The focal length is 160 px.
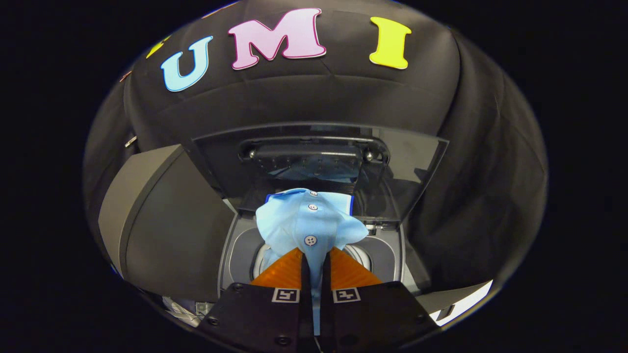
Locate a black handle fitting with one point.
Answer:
(314, 152)

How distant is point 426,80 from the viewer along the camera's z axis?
0.399 m

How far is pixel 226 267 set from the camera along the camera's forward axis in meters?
0.311

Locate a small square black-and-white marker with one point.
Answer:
(285, 294)

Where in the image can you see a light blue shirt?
(306,223)

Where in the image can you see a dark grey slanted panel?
[167, 220]

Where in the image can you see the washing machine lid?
[412,166]
